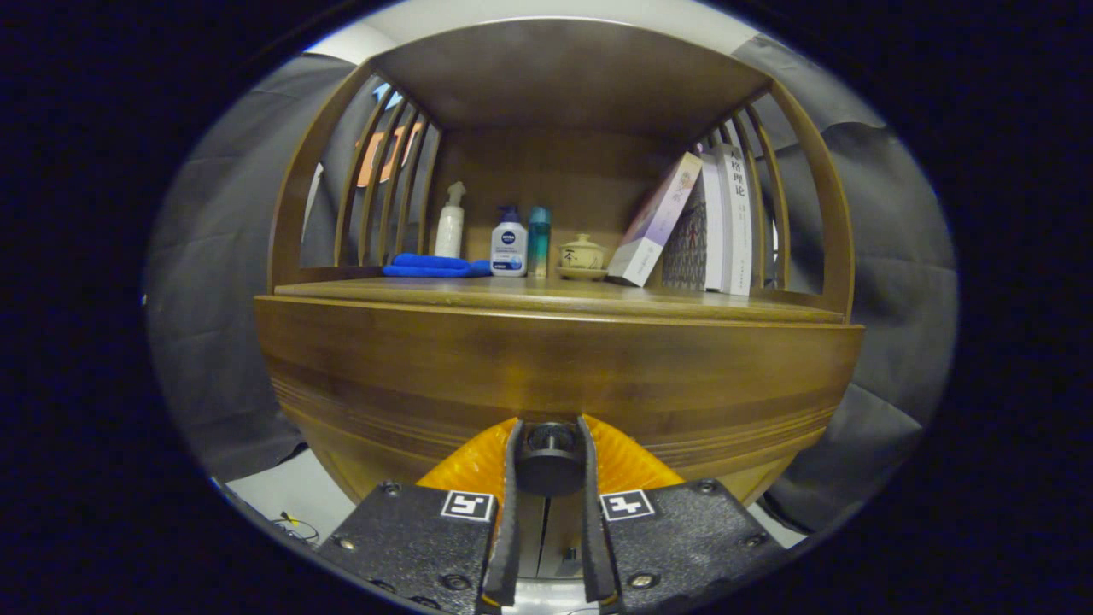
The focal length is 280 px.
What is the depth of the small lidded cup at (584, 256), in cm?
43.6
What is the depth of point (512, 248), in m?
0.443
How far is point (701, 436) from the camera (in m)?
0.147
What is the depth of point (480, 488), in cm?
7.6
